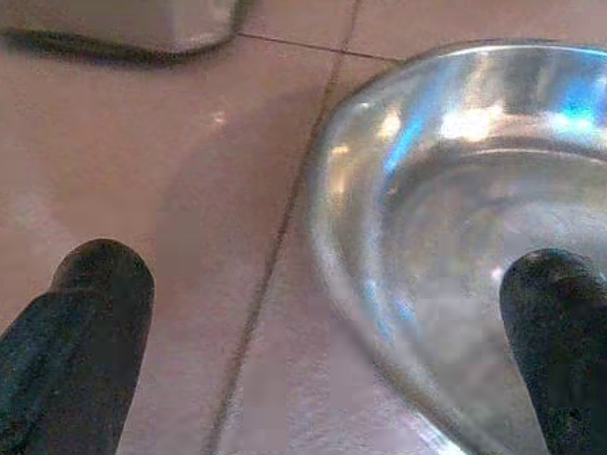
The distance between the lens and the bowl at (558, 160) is 20.6cm.
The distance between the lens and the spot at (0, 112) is 21.2cm.
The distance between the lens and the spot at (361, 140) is 17.7cm.
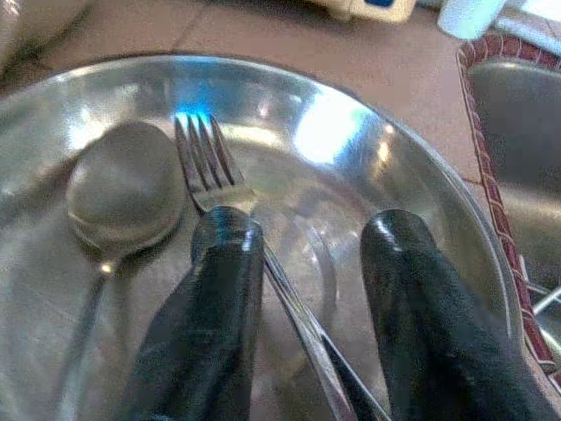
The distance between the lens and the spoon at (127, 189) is 13.6cm.
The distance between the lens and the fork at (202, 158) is 15.6cm.
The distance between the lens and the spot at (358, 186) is 15.9cm.
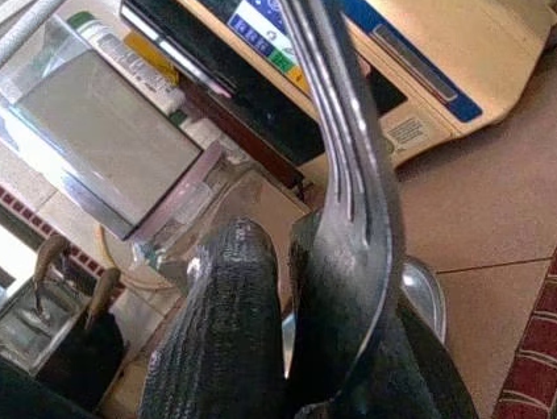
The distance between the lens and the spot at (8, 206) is 86.4cm.
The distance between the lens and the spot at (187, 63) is 51.7cm.
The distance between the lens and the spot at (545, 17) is 38.6cm.
